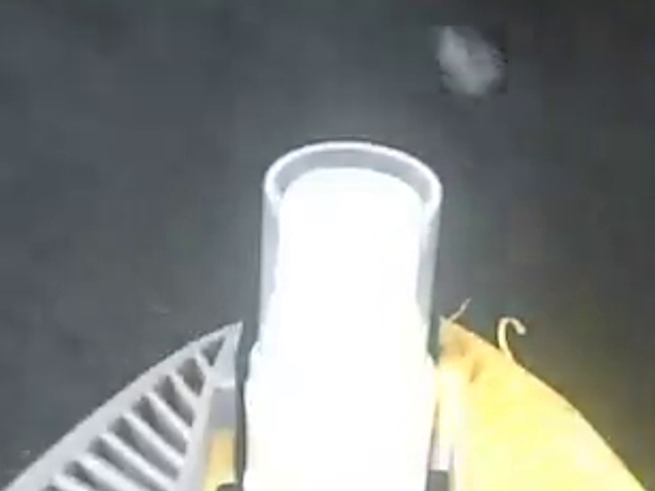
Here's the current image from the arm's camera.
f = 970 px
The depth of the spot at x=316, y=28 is 0.182 m.
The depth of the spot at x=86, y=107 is 0.195 m.
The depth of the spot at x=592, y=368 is 0.206 m.
